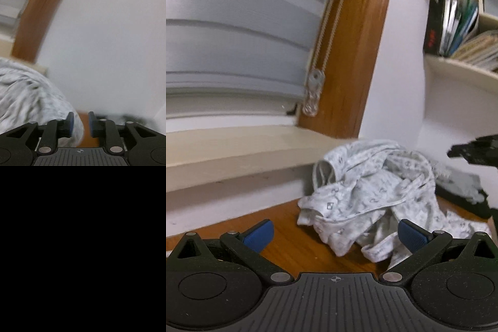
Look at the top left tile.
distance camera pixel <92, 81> 0.365 m
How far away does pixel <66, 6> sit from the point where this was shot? 0.251 m
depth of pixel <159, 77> 0.406 m
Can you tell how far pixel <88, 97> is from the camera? 0.390 m
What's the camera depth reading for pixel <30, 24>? 0.244 m
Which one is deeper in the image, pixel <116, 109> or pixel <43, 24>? pixel <116, 109>
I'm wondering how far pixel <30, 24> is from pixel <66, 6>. 0.098 m
